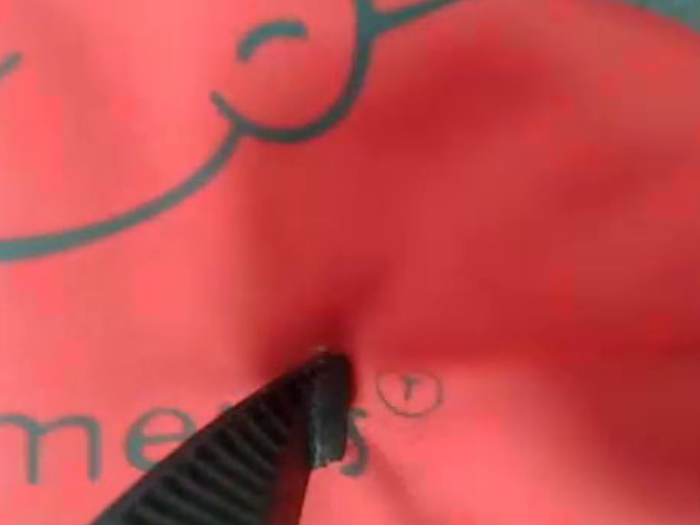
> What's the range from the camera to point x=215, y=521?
~0.091 m
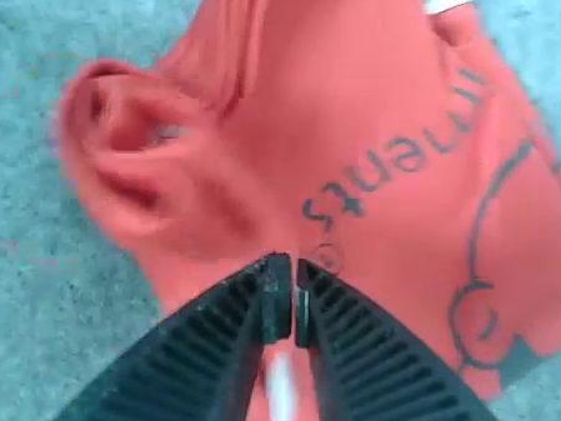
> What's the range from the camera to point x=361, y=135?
~0.172 m
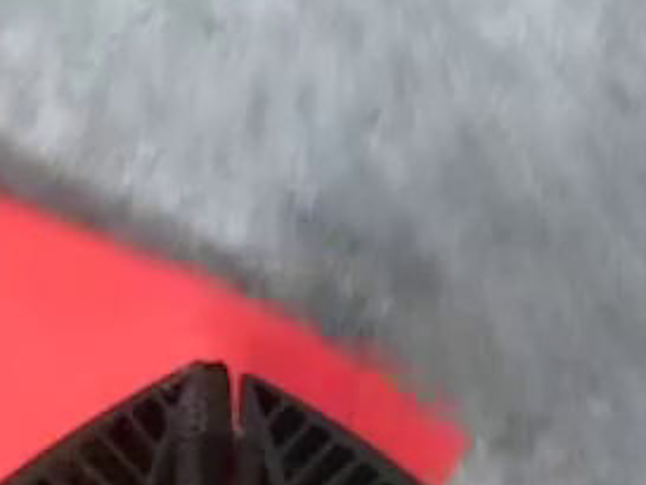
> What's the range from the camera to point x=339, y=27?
~0.135 m
